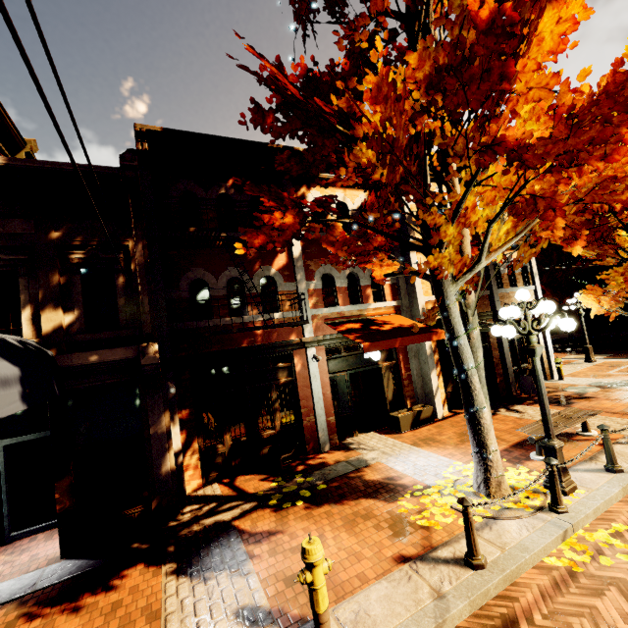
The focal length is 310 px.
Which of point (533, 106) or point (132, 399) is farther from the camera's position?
point (132, 399)

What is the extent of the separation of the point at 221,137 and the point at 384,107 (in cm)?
707

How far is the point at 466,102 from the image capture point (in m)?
3.80

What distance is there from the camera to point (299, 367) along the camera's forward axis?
9.49m

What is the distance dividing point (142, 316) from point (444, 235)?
595 cm

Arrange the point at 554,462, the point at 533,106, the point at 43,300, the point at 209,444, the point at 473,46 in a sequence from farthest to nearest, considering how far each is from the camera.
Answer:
the point at 209,444
the point at 43,300
the point at 554,462
the point at 533,106
the point at 473,46

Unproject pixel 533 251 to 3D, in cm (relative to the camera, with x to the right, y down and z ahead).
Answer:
(442, -126, 633)

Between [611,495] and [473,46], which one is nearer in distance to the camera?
[473,46]

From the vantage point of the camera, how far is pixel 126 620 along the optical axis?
4230 millimetres

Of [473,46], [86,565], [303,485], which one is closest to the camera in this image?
[473,46]

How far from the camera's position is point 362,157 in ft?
17.3

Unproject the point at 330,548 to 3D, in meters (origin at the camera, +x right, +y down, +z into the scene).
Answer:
(0.26, 3.78, 5.07)

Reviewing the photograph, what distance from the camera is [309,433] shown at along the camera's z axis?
9.36 m

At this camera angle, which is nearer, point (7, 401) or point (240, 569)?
point (7, 401)

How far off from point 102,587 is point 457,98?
8679 mm

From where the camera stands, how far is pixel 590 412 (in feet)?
25.3

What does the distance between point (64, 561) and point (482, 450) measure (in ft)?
26.0

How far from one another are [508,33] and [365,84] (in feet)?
6.44

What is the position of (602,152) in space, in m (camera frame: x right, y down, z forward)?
(3.47, -1.94, 3.77)

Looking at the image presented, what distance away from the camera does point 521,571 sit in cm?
418

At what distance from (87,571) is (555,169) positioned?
31.1ft

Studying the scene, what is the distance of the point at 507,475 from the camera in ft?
21.1

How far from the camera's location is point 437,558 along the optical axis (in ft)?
14.7
